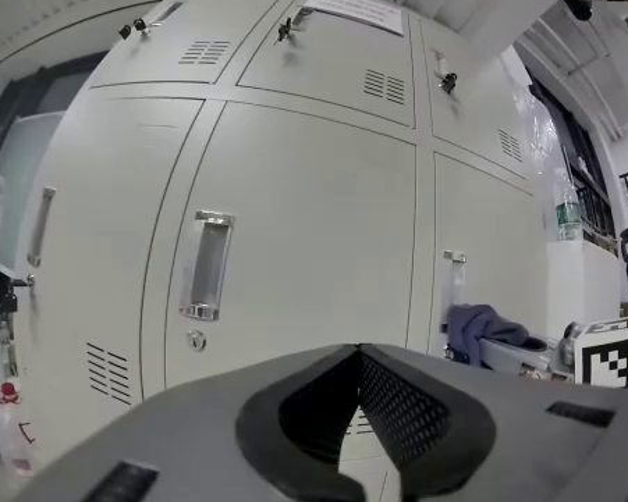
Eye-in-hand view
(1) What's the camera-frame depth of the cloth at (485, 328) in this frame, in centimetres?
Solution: Roughly 18.6 centimetres.
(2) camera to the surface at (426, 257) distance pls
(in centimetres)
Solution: Roughly 23.3 centimetres.
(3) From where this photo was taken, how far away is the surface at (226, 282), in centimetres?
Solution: Roughly 21.0 centimetres.
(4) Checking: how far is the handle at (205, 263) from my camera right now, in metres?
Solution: Roughly 0.211 metres.
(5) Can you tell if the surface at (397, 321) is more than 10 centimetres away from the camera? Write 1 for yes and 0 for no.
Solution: 1
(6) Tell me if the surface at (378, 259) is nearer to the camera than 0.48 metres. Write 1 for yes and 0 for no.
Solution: 1
